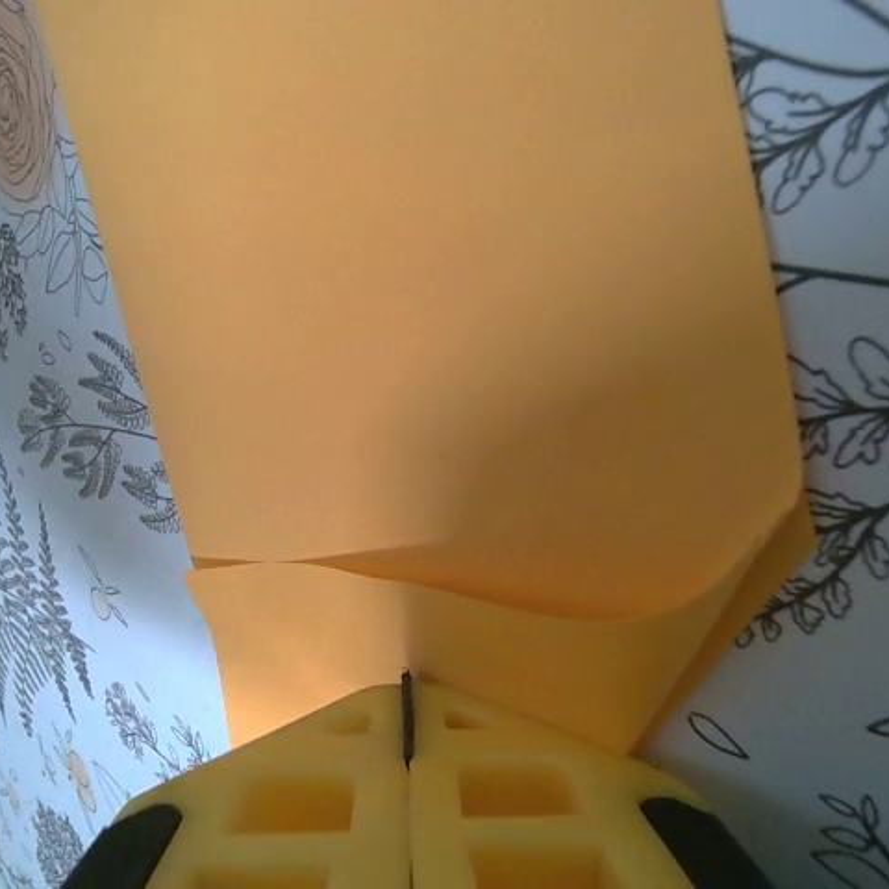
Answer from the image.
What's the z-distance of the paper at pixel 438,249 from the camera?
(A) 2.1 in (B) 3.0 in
B
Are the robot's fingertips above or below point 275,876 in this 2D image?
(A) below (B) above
B
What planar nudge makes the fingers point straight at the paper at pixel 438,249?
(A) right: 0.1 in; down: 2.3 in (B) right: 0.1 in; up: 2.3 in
B
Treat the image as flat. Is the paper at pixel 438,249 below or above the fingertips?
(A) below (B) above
B
